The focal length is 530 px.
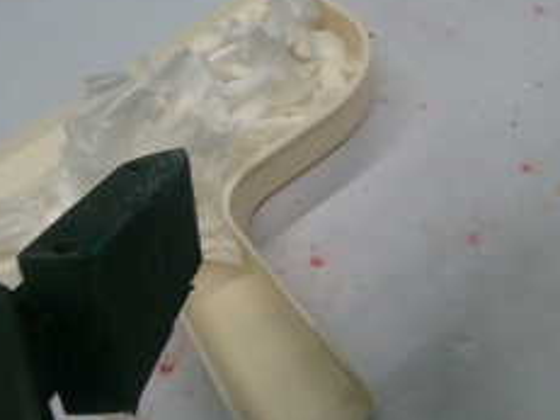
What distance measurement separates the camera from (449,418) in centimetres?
12.0

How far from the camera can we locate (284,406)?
0.439ft

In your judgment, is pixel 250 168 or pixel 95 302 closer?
pixel 95 302

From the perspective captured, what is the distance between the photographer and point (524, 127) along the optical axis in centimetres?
15.6

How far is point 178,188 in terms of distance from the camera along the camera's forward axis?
0.325 feet

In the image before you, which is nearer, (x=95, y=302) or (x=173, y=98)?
(x=95, y=302)

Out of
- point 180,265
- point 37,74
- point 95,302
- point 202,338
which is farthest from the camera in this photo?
point 37,74

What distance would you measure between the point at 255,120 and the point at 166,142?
0.027m

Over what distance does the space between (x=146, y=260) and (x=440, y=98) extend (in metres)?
0.123

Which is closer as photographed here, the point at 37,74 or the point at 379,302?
the point at 379,302

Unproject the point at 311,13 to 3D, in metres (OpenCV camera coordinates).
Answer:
(0.011, -0.068, 0.182)

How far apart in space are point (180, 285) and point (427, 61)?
12.8 centimetres

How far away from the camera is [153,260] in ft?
0.291

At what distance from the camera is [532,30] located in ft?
0.579

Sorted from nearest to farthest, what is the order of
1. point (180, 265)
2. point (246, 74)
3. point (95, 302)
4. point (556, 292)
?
point (95, 302), point (180, 265), point (556, 292), point (246, 74)

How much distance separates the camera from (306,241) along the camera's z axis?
0.518 feet

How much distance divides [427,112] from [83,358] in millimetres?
132

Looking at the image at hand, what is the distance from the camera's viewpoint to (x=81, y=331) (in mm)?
75

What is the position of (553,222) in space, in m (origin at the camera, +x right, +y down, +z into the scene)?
(0.076, 0.003, 0.137)

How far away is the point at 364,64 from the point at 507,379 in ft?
0.333

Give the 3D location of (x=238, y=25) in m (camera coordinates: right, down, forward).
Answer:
(-0.014, -0.065, 0.188)

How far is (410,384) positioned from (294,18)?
12.3 centimetres

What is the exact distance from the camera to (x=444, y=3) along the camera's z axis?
19.7 centimetres
